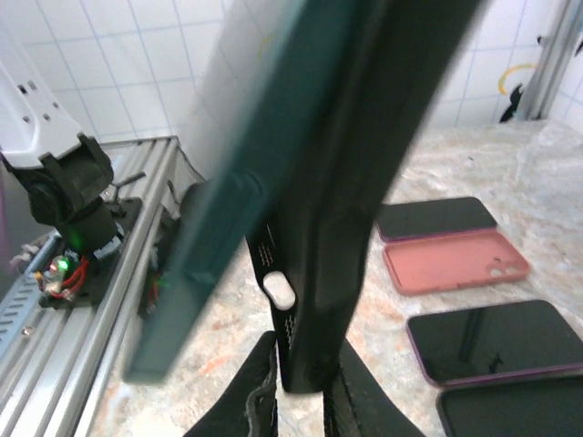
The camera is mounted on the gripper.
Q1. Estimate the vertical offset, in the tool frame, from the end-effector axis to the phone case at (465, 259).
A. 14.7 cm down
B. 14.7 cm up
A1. A. 14.7 cm down

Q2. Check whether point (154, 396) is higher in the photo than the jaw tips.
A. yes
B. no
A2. B. no

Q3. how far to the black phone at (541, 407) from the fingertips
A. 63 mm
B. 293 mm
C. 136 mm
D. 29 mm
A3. B. 293 mm

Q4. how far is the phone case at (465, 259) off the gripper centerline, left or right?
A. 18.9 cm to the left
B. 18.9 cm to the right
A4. B. 18.9 cm to the right

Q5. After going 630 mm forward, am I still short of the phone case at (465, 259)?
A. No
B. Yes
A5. A. No

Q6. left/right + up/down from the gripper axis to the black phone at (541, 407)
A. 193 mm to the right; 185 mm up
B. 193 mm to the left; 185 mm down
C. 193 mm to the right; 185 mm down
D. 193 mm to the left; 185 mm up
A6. C. 193 mm to the right; 185 mm down

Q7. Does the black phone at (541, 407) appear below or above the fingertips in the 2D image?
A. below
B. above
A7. A. below

